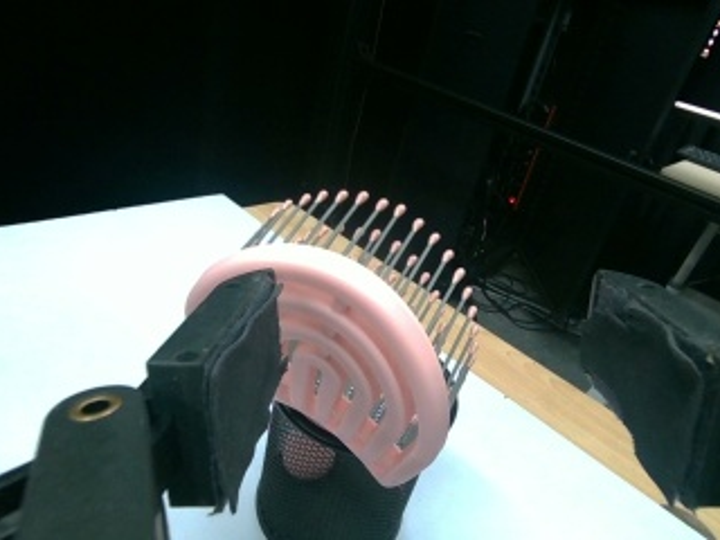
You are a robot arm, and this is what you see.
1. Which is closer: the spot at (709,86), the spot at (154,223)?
The spot at (154,223), I think.
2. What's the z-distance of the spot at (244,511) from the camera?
About 10.4 inches.
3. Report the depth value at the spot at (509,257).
82.8 inches from the camera.
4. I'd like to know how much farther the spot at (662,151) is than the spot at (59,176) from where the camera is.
About 9.5 inches further away.
